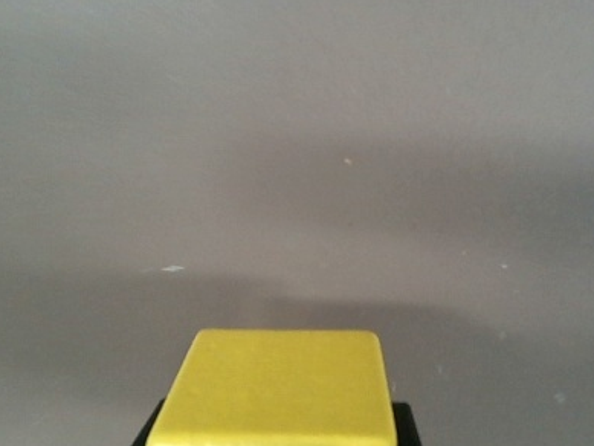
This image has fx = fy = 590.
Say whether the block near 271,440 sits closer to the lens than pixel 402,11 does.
yep
